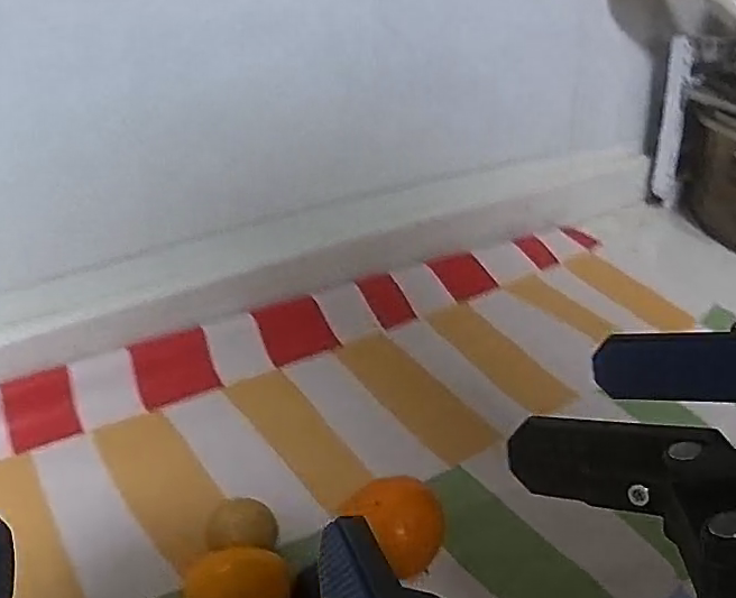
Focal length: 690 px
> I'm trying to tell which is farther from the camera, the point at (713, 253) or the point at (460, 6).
point at (713, 253)
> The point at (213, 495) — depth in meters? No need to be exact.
0.28
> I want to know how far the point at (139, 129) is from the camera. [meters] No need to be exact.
0.32
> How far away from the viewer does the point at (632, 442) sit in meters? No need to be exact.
0.13
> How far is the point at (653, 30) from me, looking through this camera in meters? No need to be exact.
0.58
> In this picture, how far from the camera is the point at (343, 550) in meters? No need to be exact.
0.11
